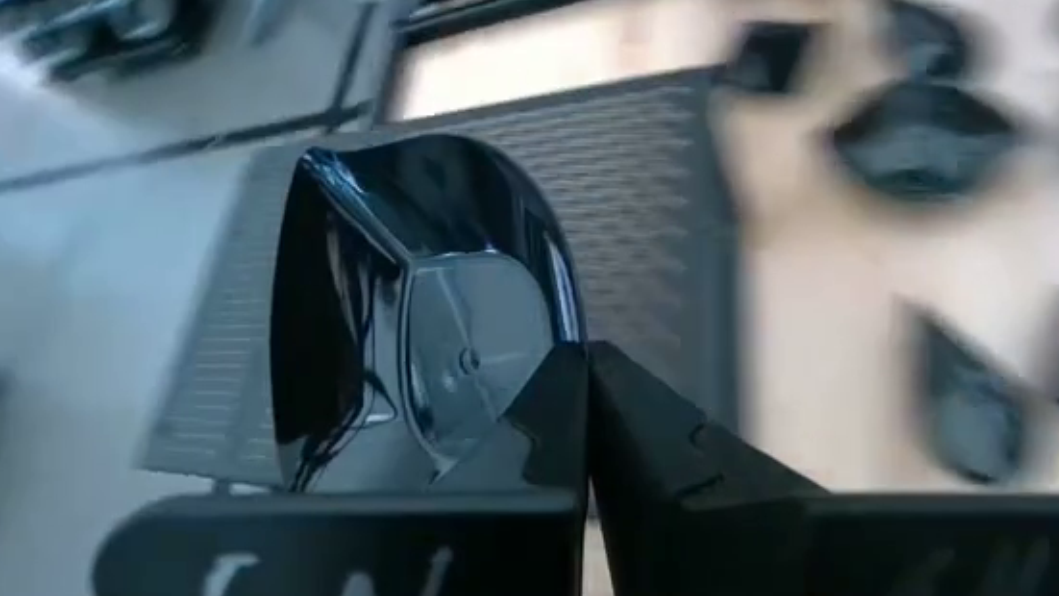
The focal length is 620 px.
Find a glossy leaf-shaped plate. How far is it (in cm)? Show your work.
Location: (921, 143)
Opposite edges: (875, 92), (972, 189)
Apparent size = √((972 − 875)² + (189 − 92)²) = 137 px
Actual size ≈ 7.9 cm
Distance from the camera = focal length × actual size / apparent size = 620 × 7.9 / 137 = 35.8 cm
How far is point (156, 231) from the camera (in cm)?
220.8
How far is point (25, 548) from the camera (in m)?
1.768
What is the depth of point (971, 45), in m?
0.381
